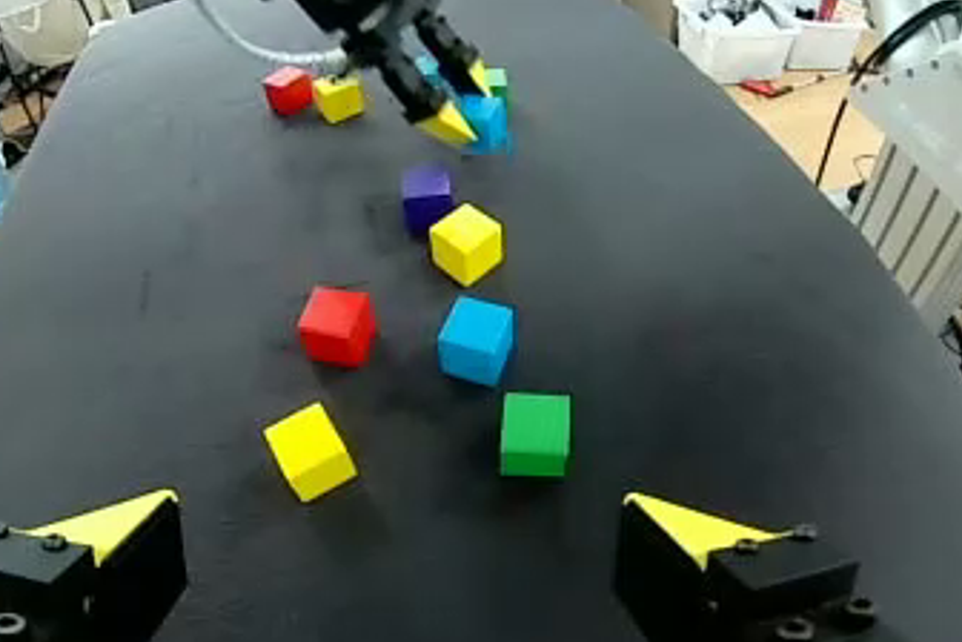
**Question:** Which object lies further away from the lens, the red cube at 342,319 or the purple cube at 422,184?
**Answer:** The purple cube

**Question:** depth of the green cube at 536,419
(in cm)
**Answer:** 26 centimeters

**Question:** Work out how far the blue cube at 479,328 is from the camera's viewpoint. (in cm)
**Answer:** 30 centimeters

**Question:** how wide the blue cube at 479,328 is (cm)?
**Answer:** 4 centimeters

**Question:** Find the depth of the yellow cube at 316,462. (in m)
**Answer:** 0.26 meters

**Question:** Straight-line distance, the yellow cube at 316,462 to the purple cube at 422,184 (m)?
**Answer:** 0.19 meters

